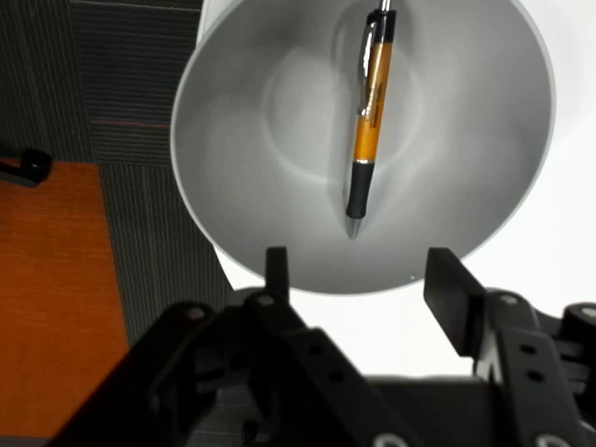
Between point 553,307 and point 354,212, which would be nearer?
point 354,212

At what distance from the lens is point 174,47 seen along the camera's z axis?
3.096ft

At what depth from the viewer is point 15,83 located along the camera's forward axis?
98.7 centimetres

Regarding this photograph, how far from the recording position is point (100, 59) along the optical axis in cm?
95.8

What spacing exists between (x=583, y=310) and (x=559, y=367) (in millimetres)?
36

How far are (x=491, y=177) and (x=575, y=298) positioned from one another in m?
0.18

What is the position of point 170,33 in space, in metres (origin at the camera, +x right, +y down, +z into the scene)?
(-0.263, -0.393, 0.927)

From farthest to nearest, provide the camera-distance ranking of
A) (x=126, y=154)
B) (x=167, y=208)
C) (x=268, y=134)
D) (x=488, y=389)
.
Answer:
(x=167, y=208)
(x=126, y=154)
(x=268, y=134)
(x=488, y=389)

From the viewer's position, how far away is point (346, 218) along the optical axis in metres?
0.29

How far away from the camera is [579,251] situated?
1.098 feet

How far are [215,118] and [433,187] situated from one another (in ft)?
0.43

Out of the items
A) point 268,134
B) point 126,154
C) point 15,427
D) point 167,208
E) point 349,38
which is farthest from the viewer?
point 15,427

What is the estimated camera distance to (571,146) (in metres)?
0.29

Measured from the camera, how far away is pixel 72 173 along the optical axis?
1.12m

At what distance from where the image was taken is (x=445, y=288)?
0.495 feet

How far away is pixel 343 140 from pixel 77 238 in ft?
3.83

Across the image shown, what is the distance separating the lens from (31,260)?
1.29 metres

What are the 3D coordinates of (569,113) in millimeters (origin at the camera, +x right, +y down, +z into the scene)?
(159, -64, 277)

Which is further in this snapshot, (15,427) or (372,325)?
(15,427)

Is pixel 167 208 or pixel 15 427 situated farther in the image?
pixel 15 427

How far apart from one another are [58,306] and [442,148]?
144.6cm

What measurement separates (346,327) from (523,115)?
21.4 centimetres

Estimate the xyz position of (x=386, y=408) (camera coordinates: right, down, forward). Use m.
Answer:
(0.015, 0.031, 0.077)
